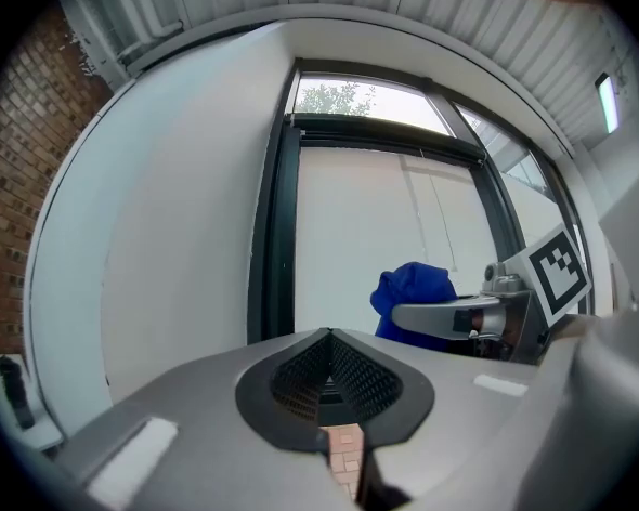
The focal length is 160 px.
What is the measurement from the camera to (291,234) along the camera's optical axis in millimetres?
376

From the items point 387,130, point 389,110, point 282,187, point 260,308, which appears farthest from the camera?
point 389,110

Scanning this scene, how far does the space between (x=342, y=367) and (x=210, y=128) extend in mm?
324

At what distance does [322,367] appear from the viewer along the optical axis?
0.095 meters

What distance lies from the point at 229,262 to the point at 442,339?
323 mm

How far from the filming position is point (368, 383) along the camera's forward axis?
6.9cm

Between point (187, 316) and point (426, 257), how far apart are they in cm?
57.9

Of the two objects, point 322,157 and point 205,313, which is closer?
point 205,313

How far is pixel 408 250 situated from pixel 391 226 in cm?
9.1

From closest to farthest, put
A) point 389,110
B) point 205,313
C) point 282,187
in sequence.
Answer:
point 205,313 → point 282,187 → point 389,110

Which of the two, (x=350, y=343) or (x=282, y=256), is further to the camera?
(x=282, y=256)

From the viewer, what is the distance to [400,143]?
473mm

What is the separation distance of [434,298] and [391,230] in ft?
1.242

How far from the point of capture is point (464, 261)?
17.99 inches

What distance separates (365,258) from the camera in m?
0.452

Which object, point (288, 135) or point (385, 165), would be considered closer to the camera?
point (288, 135)

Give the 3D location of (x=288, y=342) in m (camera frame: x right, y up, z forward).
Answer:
(-0.018, -0.051, 0.089)

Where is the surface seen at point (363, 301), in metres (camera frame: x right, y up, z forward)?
(0.118, -0.125, 0.423)

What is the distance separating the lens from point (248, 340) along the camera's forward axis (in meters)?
0.309

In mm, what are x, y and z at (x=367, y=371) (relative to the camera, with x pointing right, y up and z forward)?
(24, -60, 71)

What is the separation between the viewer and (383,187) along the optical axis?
20.10 inches

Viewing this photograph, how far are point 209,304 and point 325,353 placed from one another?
198 mm

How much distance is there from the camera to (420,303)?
5.55 inches
